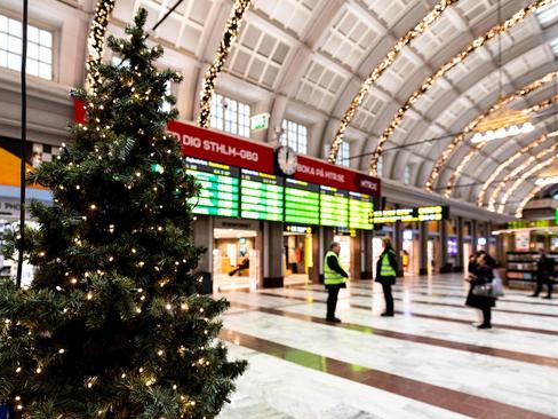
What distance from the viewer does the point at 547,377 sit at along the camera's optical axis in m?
4.43

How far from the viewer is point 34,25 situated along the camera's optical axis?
30.0ft

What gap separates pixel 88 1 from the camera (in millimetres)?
9263

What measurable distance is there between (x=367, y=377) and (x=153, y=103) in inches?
140

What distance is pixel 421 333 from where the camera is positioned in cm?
662

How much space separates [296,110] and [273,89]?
1.47 metres

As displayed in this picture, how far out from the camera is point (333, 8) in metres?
12.2

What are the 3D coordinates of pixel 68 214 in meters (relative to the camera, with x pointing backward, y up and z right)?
(-2.36, -0.03, -1.27)

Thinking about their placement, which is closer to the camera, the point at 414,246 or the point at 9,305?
the point at 9,305

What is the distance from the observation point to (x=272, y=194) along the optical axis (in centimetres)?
1227

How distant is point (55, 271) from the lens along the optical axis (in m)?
2.38

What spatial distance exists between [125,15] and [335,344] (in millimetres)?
9420

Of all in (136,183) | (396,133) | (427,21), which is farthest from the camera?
(396,133)

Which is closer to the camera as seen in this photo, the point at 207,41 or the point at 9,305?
the point at 9,305

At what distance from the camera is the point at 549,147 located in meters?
29.5

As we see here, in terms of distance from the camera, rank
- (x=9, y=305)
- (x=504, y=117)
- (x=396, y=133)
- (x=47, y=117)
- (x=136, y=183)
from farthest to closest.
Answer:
(x=396, y=133) > (x=504, y=117) > (x=47, y=117) > (x=136, y=183) > (x=9, y=305)

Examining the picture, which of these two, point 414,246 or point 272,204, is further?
point 414,246

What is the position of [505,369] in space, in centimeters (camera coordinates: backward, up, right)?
(-471, -188, 267)

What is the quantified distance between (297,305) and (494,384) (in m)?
6.03

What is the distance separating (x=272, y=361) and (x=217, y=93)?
9.79 m

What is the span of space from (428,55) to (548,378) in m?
14.7

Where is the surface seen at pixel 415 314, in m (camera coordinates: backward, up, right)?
(-8.64, -2.27, 2.96)

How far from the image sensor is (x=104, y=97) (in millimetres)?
2752
